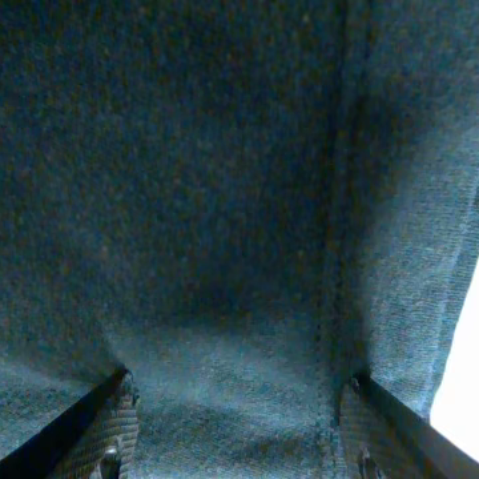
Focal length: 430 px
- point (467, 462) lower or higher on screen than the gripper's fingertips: lower
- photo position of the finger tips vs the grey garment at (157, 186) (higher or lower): lower
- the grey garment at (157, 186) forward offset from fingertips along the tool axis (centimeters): 0.6
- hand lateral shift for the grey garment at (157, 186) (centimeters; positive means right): -1.5
